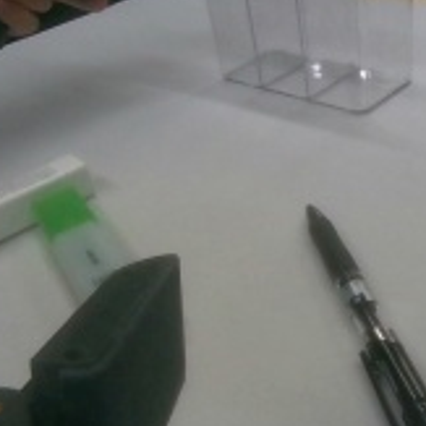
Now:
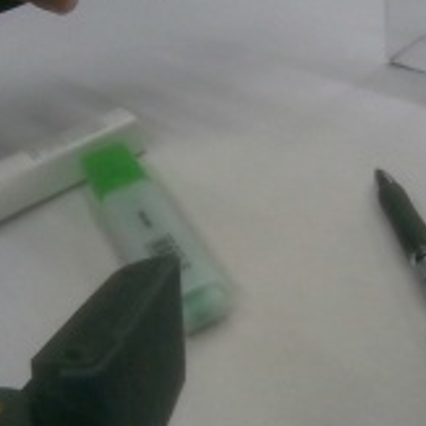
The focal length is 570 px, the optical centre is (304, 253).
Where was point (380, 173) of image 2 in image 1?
[309, 209]
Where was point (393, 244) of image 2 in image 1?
[320, 271]
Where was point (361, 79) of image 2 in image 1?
[296, 122]
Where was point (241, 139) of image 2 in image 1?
[185, 180]
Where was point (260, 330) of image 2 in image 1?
[200, 355]
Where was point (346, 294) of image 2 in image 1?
[278, 318]
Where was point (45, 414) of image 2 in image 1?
on the gripper
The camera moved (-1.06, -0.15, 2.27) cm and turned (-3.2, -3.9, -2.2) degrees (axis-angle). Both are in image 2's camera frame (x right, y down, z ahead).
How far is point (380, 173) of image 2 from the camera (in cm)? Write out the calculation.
Same point in image 1: (309, 209)
Lens distortion: small
With the camera's turn undone = (309, 209) rotated by (3.2, 3.9, 2.2) degrees = (350, 178)
Shift in x = 350 - 380 = -30 px
Pixels from centre = 350 - 304 = 46 px
Depth = (focal length · move right - pixels from centre · move ahead) / shift = (570 · (-1.06) - 46 · 2.27) / (-30) = (-604.2 - 104.42) / (-30) = -708.62 / (-30) = 23.6 cm
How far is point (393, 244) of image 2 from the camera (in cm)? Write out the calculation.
Same point in image 1: (320, 271)
Lens distortion: small
With the camera's turn undone = (320, 271) rotated by (3.2, 3.9, 2.2) degrees = (359, 241)
Shift in x = 359 - 393 = -34 px
Pixels from centre = 359 - 304 = 55 px
Depth = (focal length · move right - pixels from centre · move ahead) / shift = (570 · (-1.06) - 55 · 2.27) / (-34) = (-604.2 - 124.85) / (-34) = -729.05 / (-34) = 21.4 cm
